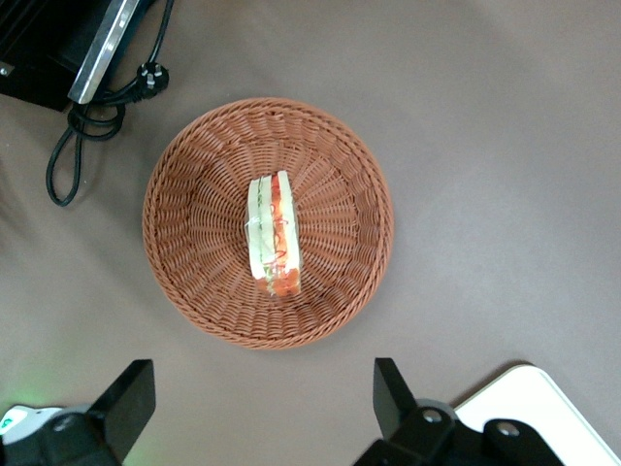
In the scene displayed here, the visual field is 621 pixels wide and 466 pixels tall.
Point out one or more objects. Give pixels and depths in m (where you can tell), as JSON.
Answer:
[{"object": "sandwich", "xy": [274, 235], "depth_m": 0.385}, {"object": "cable", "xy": [78, 146]}, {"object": "basket", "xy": [340, 194], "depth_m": 0.466}]

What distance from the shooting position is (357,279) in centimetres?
45.3

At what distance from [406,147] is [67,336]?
0.531m

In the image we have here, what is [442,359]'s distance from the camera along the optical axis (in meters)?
0.494

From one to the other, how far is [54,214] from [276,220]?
0.333 metres

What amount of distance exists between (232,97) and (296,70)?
0.286 feet

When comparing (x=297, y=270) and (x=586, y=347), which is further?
(x=586, y=347)

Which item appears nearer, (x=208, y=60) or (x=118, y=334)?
(x=208, y=60)

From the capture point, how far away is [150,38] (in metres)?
0.472

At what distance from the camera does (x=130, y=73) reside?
0.479m

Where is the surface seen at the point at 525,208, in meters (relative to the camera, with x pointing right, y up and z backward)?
(0.263, 0.037, -0.464)

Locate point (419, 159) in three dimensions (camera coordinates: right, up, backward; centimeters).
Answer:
(13.2, 9.7, -46.6)

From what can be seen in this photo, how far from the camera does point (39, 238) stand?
51.5 centimetres

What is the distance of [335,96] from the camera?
0.465 meters

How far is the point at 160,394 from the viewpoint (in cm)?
52.9

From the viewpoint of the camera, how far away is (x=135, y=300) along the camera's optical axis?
51.6cm

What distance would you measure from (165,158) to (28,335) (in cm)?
34.5

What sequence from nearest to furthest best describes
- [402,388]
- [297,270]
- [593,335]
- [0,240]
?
[402,388] → [297,270] → [593,335] → [0,240]
